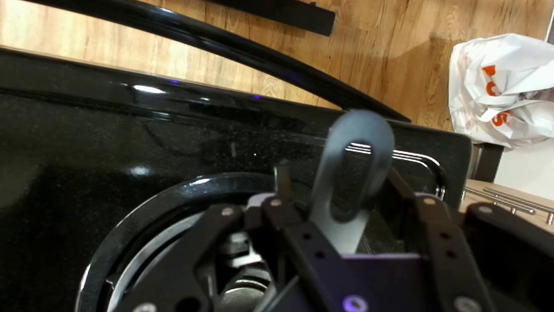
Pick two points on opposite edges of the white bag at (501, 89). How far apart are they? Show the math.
Real size: about 36.6 cm
Edge pixels: (501, 35), (501, 144)
Size in pixels = 144 - 35 = 109 px
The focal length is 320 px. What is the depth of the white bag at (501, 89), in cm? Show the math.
Depth = focal length * real size / size in pixels = 320 * 36.6 / 109 = 107.4 cm
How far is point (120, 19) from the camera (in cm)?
27.4
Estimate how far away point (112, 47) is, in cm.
103.4
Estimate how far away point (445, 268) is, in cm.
8.0
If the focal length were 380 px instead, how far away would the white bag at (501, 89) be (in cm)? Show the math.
Depth = focal length * real size / size in pixels = 380 * 36.6 / 109 = 127.6 cm
